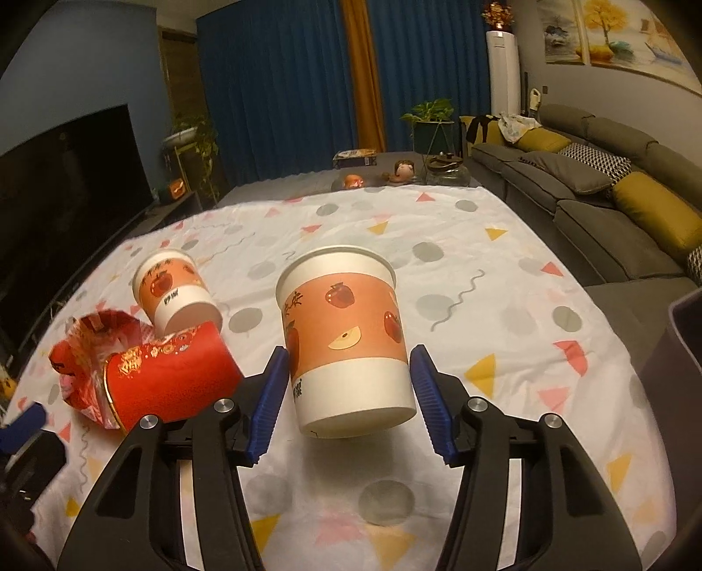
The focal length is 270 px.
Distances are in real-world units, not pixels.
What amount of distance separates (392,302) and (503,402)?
9.9 centimetres

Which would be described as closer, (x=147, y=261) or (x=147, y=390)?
(x=147, y=390)

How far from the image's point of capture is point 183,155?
1.713 meters

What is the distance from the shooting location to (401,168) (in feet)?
3.618

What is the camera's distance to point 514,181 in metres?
1.419

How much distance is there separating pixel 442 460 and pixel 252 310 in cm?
19.2

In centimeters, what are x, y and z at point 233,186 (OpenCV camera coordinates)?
(-146.2, -127.8, 305.2)

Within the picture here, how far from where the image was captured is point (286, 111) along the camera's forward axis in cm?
253.3

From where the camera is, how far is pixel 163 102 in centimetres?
160.9

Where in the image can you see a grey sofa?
[607,228]

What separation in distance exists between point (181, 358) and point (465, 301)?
0.685 ft

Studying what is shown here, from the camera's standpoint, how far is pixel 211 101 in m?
2.359

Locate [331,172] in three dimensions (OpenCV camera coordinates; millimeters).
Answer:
(-200, -1300, 2877)

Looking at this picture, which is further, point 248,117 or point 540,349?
point 248,117

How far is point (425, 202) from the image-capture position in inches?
14.48

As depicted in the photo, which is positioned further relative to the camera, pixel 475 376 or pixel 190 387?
pixel 475 376

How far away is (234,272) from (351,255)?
0.651 feet

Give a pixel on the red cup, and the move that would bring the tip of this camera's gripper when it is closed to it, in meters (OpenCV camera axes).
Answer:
(170, 377), offset (-0.099, 0.013, -0.010)

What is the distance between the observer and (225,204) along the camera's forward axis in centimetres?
257.5
